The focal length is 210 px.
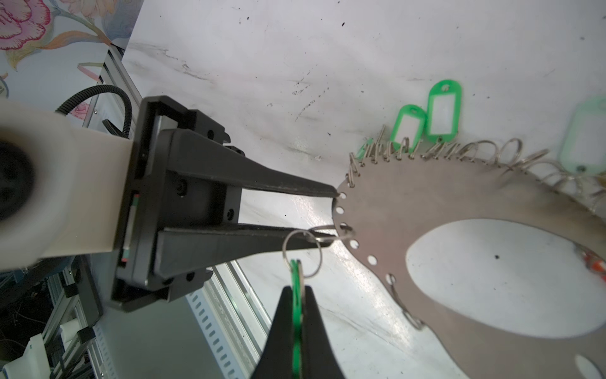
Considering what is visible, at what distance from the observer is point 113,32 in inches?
16.68

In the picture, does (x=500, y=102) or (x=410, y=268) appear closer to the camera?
(x=500, y=102)

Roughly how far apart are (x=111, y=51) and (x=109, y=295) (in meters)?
0.532

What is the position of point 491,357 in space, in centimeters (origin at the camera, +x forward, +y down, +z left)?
(16.0, 12.7, -14.9)

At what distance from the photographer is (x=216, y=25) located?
0.962 ft

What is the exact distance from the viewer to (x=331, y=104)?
0.220m

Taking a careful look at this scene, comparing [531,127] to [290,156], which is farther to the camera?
[290,156]

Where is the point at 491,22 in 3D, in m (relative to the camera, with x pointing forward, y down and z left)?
(0.160, -0.111, -0.150)

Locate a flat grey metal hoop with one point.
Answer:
[409,196]

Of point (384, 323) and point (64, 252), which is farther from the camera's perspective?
point (384, 323)

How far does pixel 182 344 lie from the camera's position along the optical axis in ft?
1.140

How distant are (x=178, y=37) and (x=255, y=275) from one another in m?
0.354

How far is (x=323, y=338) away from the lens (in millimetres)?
66

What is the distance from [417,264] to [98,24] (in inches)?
24.95

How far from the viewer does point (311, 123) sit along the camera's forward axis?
0.761ft

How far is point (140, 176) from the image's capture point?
0.105 meters

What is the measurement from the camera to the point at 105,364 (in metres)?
0.480

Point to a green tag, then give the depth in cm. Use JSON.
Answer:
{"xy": [296, 279], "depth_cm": 8.4}

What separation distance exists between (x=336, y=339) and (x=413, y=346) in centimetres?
7.3
